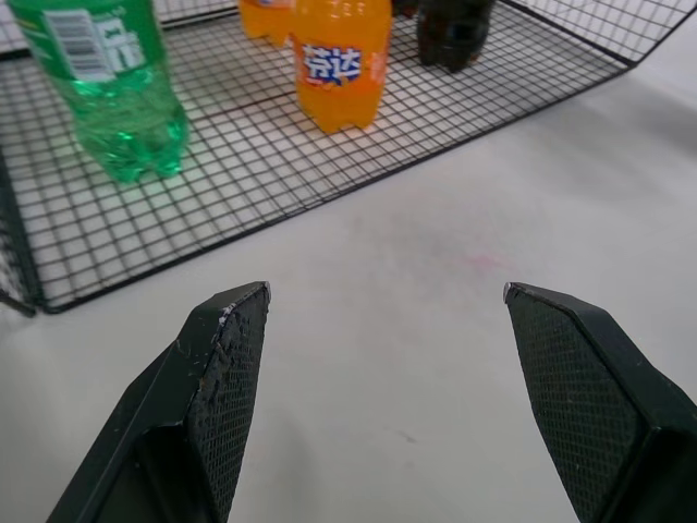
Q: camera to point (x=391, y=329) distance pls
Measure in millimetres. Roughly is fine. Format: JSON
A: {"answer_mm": 192}
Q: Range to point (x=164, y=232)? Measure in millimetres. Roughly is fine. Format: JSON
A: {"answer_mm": 222}
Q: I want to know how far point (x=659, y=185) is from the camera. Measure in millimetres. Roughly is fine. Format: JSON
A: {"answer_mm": 263}
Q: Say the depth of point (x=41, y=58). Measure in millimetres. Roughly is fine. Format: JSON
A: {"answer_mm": 186}
